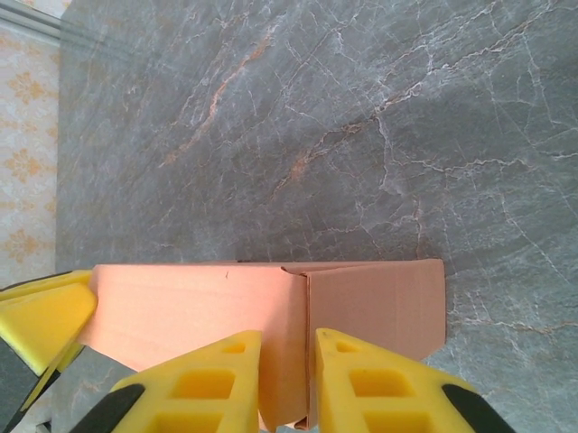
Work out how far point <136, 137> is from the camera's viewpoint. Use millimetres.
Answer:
391
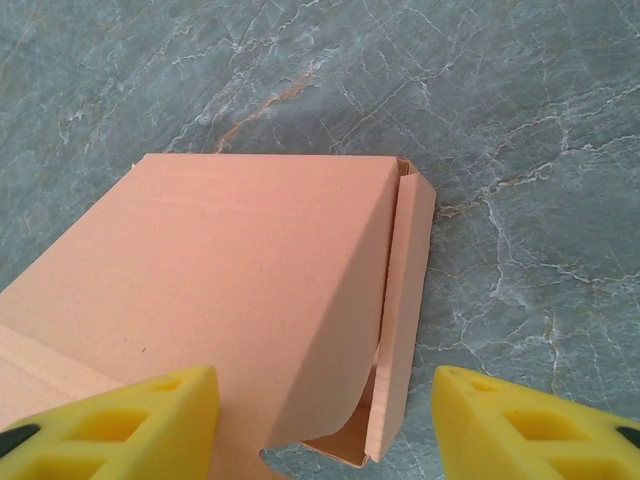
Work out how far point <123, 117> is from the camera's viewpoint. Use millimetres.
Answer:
289
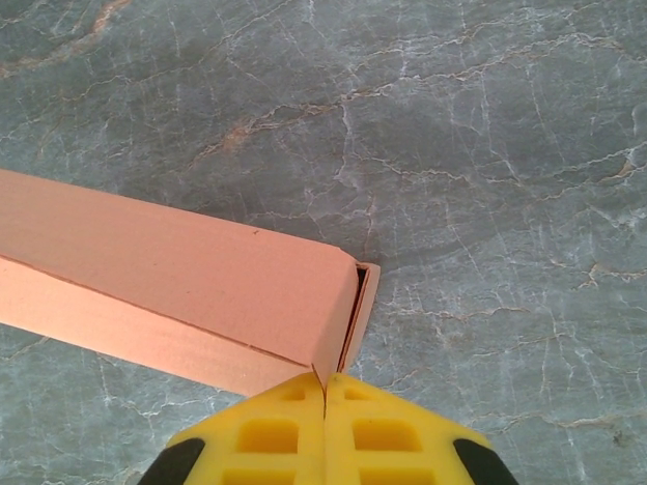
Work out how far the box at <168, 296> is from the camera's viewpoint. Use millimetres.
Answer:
95
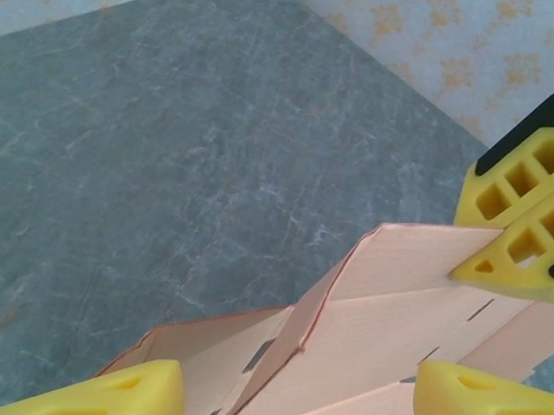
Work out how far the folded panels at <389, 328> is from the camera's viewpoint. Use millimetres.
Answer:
182
